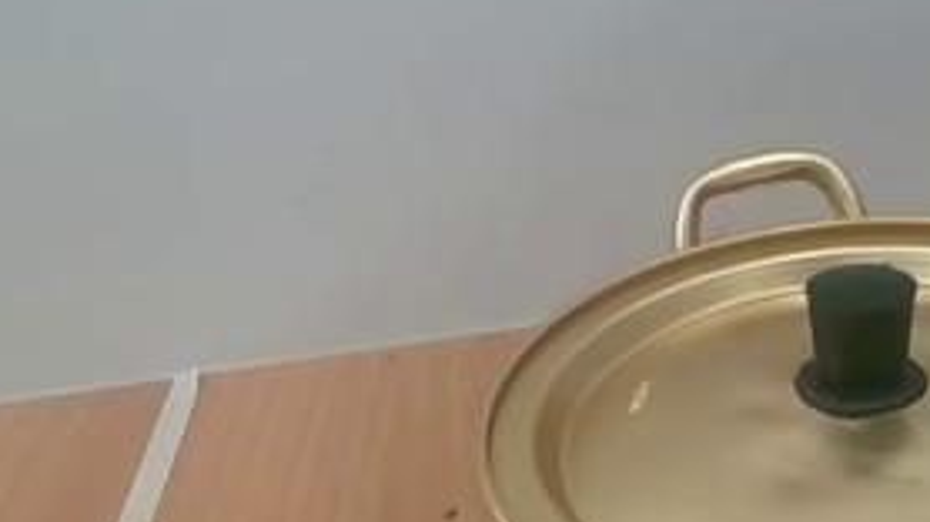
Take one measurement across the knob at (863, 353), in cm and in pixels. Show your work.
Actual size ≈ 3.1 cm
Edge pixels: (863, 266), (863, 416)
Size in pixels = 416 - 266 = 150 px
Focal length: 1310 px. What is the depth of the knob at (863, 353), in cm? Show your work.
Distance from the camera = focal length × actual size / size in pixels = 1310 × 3.1 / 150 = 27.1 cm
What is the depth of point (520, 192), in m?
0.47
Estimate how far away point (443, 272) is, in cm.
48.8
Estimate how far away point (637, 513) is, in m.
0.27
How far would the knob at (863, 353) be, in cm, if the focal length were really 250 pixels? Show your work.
Distance from the camera = focal length × actual size / size in pixels = 250 × 3.1 / 150 = 5.2 cm
